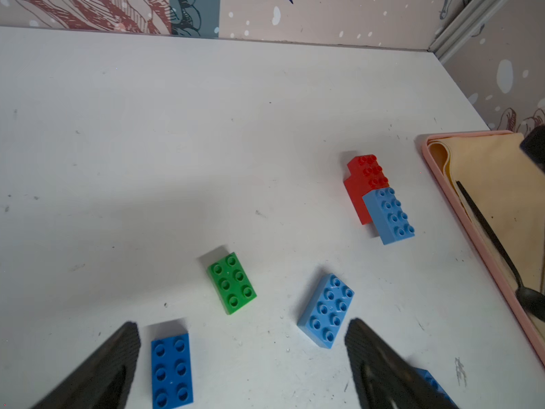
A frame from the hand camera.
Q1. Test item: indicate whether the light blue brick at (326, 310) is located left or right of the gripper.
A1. right

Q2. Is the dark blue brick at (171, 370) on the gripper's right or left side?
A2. left

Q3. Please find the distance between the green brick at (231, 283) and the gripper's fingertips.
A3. ~0.136m

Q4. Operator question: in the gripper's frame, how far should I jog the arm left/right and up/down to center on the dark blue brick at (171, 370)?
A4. 0.057m to the left, 0.118m down

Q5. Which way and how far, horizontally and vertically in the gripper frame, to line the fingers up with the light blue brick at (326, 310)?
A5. 0.088m to the right, 0.112m down

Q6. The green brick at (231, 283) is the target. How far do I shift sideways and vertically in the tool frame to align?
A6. 0.008m to the left, 0.084m down

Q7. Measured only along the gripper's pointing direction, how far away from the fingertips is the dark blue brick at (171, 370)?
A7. ~0.049m

